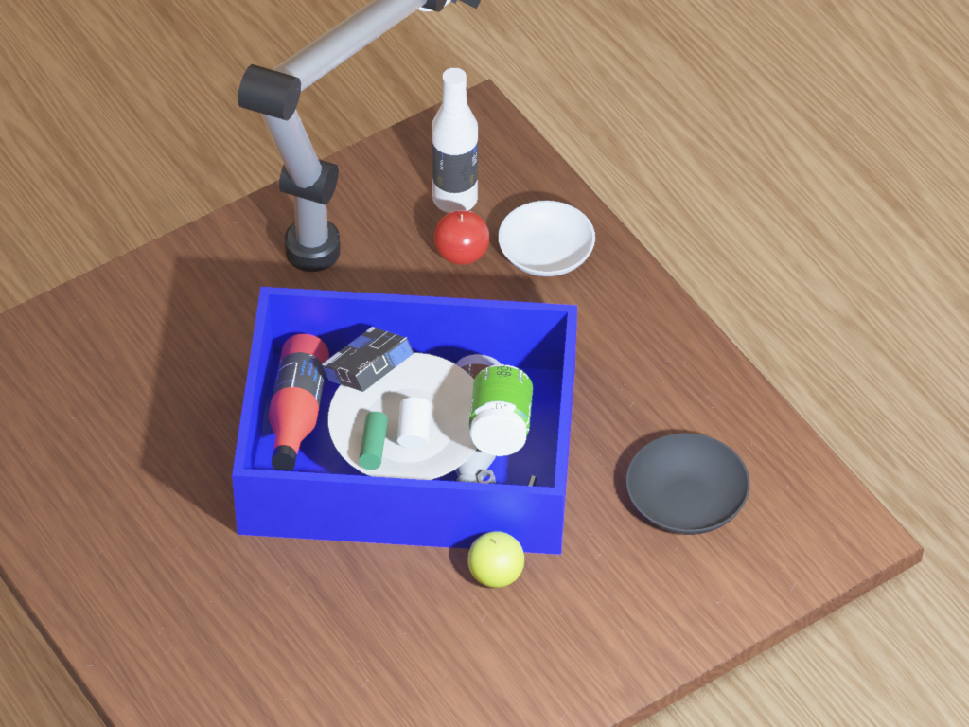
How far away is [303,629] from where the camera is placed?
4142 millimetres

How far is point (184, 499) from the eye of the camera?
167.92 inches

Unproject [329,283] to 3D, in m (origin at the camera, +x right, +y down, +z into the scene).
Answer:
(-0.203, -0.105, 4.489)

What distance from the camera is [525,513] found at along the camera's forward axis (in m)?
4.15

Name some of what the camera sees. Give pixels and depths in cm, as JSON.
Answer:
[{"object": "box", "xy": [367, 359], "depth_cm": 425.1}, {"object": "cylinder", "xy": [373, 440], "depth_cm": 420.5}]

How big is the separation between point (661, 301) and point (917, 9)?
60.94 inches

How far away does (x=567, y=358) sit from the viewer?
13.960 feet

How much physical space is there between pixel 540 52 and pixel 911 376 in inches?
35.51

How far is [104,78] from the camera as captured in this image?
5.73 metres

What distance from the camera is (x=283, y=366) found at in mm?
4310

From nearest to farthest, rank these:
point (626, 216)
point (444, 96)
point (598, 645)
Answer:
point (598, 645), point (444, 96), point (626, 216)

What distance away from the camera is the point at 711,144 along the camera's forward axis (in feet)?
18.50

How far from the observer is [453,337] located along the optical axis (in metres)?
4.36

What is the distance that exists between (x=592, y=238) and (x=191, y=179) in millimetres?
1261

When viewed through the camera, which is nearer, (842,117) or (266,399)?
(266,399)

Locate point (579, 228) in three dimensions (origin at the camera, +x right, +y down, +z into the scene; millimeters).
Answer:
(126, -178, 4528)

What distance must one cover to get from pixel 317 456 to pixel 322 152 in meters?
1.40
